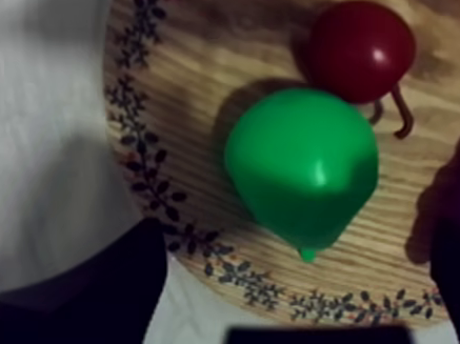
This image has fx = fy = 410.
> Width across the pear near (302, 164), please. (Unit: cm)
6.4 cm
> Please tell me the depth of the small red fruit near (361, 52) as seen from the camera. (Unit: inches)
The depth is 6.6 in.
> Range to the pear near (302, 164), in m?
0.161 m.
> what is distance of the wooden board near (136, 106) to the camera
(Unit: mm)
That's 199 mm.
